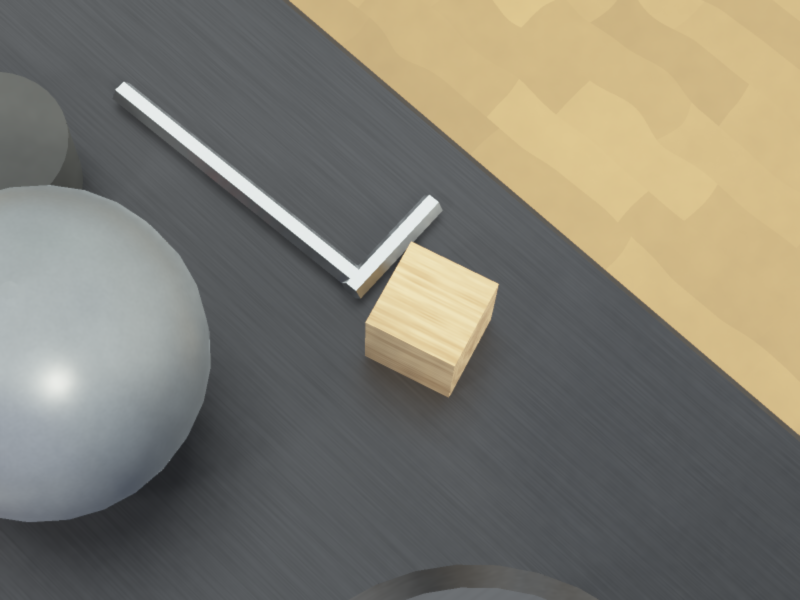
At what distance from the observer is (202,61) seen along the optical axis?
386 mm

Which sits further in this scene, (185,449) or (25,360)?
(185,449)

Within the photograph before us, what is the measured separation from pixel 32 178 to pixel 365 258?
0.075 meters

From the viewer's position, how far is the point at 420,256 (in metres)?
0.346

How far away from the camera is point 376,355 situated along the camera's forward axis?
14.00 inches

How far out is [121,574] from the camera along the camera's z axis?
340mm

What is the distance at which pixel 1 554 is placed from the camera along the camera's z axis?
34.1 centimetres

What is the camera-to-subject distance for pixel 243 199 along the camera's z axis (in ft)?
1.211

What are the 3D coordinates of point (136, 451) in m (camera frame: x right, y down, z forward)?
(-0.050, 0.028, 0.305)

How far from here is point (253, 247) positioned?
0.368 m

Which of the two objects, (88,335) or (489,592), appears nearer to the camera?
(489,592)

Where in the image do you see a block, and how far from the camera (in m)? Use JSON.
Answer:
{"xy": [429, 319], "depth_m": 0.341}

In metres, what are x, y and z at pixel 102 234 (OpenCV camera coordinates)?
(-0.056, -0.012, 0.304)

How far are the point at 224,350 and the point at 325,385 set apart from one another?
24 millimetres

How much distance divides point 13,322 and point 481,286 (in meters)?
0.102

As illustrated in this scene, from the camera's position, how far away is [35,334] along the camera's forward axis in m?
0.290

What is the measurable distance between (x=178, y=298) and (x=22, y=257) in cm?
3.1

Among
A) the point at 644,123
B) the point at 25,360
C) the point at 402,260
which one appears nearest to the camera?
the point at 25,360
